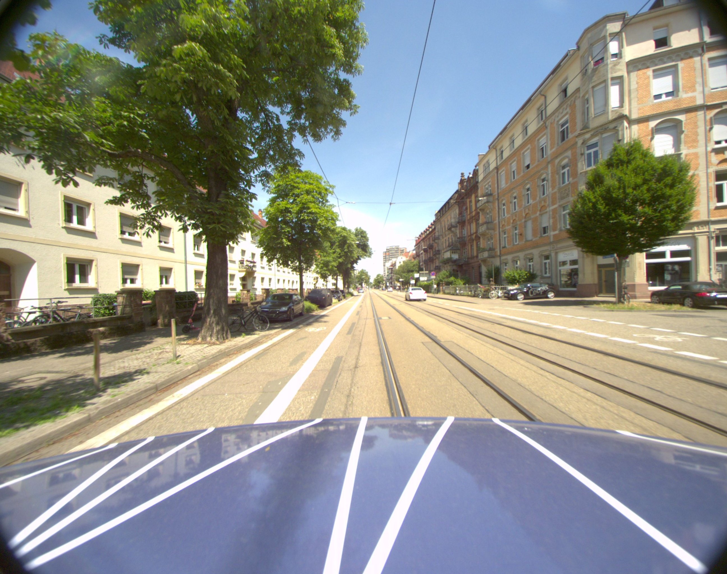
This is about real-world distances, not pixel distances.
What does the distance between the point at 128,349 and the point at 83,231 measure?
10636 mm

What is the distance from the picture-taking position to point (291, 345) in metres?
7.83

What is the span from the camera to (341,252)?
36105 mm

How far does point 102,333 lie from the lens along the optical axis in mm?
8169

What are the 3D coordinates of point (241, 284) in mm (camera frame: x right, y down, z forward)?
(-14158, -553, 29299)

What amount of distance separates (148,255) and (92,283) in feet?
12.9

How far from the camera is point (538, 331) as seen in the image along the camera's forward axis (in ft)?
27.7

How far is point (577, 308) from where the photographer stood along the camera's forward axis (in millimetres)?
14656

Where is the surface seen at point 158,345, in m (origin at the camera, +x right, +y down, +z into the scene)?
(-6.21, 1.67, 7.68)

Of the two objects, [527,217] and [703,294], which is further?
[527,217]

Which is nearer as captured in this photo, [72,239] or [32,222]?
[32,222]

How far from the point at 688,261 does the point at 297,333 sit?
2565 cm

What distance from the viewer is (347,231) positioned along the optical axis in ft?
122

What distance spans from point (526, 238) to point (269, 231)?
86.9 ft

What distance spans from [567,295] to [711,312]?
10413 millimetres

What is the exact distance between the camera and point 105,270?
1426cm

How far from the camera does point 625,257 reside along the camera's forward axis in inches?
580

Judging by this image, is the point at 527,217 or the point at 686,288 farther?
the point at 527,217

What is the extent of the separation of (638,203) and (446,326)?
12917 mm

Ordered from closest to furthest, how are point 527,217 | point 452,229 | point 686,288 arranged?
1. point 686,288
2. point 527,217
3. point 452,229

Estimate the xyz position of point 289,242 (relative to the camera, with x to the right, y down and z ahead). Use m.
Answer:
(-5.21, -3.32, 17.74)

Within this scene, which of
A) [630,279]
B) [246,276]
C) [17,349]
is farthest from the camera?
[246,276]

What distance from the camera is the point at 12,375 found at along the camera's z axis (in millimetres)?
5297
